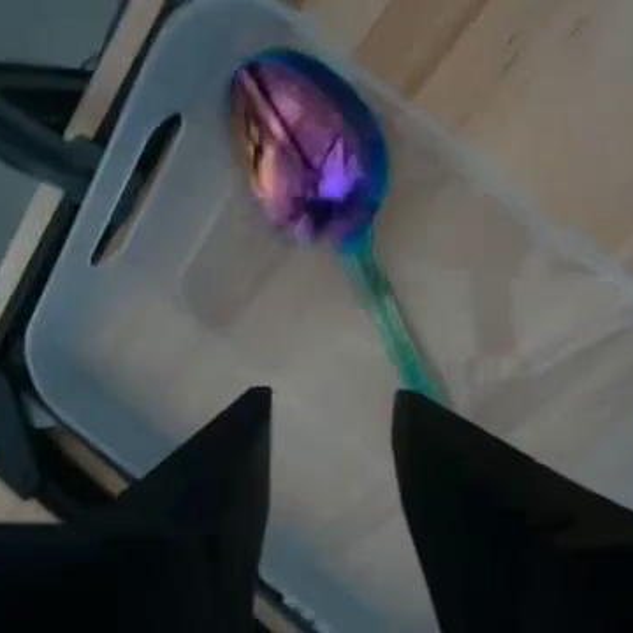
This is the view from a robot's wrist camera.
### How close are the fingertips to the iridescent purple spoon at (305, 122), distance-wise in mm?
104 millimeters

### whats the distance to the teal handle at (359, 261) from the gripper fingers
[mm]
119 millimeters

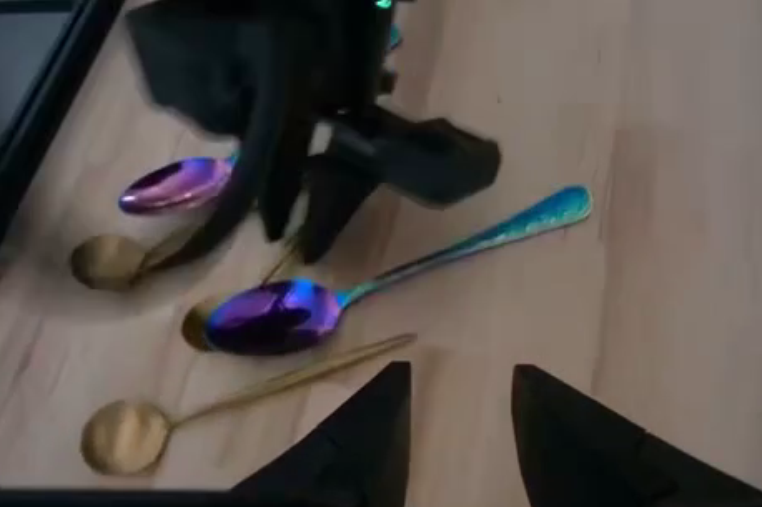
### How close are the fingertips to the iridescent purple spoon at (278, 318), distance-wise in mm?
174 millimeters

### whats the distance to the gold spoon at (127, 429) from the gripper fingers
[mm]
237 millimeters

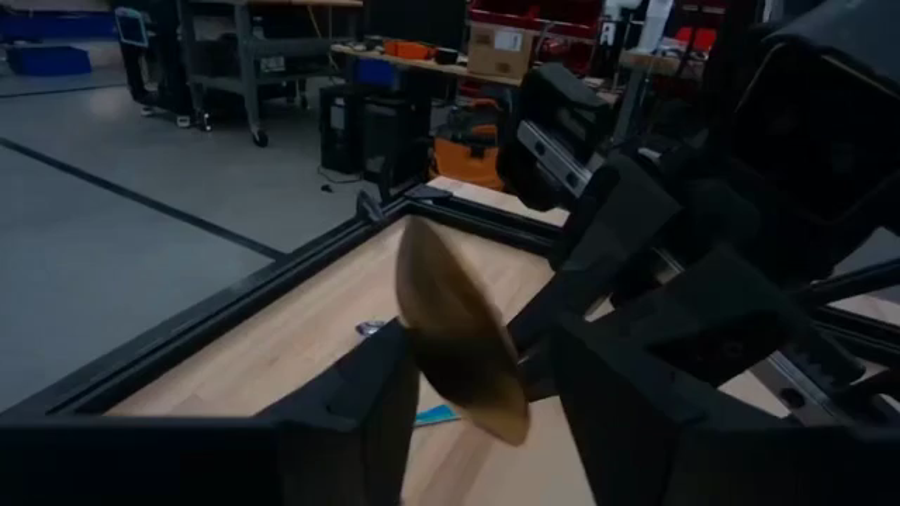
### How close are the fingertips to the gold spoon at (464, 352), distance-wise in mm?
16 millimeters

